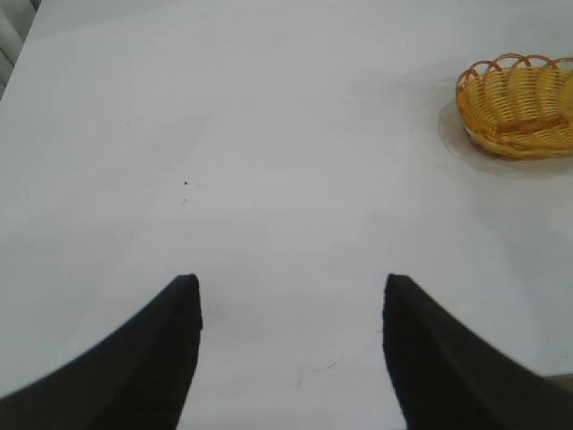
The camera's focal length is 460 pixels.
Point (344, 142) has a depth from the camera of 0.453 m.
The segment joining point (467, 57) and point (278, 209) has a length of 0.294 m.
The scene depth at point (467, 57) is 0.525 m.
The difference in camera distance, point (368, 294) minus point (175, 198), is -0.055 m.
